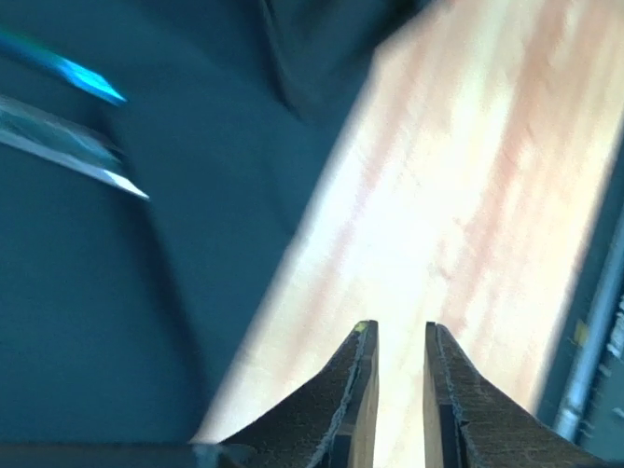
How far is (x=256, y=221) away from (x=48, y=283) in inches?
2.94

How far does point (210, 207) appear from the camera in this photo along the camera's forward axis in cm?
23.7

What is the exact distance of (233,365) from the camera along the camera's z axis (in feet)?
0.781

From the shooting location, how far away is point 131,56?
0.229m

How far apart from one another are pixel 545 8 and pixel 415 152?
107 mm

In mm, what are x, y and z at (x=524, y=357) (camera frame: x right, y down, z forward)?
(105, 61, 286)

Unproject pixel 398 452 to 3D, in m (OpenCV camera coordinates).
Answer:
(0.038, 0.097, 0.261)

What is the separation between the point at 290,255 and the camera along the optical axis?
0.247 metres

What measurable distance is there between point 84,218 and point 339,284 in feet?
0.322

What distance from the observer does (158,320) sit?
230mm

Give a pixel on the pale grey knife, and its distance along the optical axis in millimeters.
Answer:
[9,121], 215 millimeters

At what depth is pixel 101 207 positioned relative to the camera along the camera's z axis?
225 millimetres

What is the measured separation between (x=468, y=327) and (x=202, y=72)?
15.8cm

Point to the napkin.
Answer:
(9,271)

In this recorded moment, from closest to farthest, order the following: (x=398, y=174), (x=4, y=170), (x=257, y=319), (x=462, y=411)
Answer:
1. (x=462, y=411)
2. (x=4, y=170)
3. (x=257, y=319)
4. (x=398, y=174)

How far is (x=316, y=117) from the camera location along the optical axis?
0.823 feet

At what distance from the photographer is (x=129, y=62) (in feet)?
0.751

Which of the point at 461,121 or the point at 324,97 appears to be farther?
the point at 461,121
